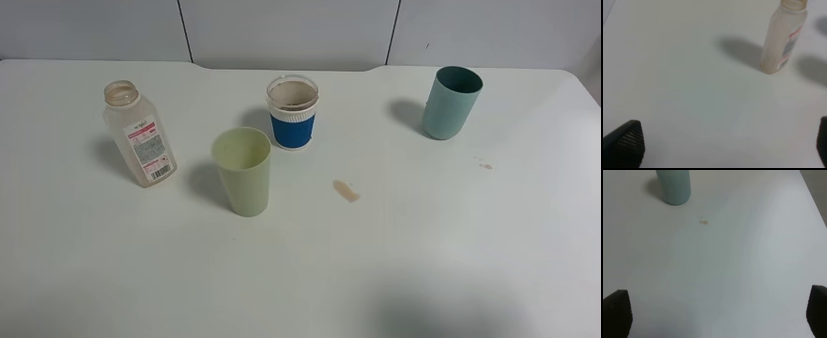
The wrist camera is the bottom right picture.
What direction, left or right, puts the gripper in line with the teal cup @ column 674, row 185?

left

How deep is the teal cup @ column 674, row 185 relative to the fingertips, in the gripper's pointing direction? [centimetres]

35.9 centimetres

